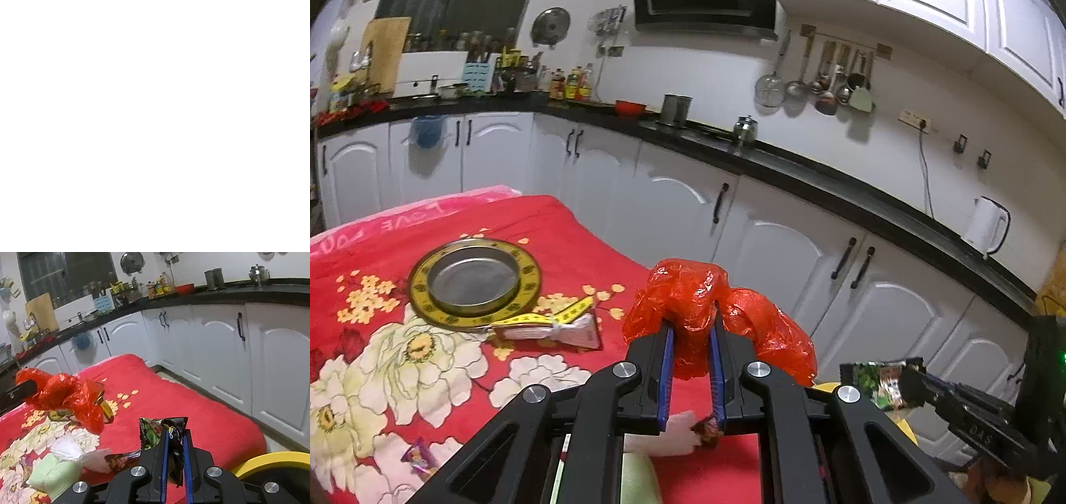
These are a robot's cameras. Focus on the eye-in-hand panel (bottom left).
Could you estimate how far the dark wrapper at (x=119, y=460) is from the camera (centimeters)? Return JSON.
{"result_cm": 25.9}
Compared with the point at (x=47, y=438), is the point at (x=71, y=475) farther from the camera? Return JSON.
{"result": false}
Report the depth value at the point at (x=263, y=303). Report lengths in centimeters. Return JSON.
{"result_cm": 55.4}
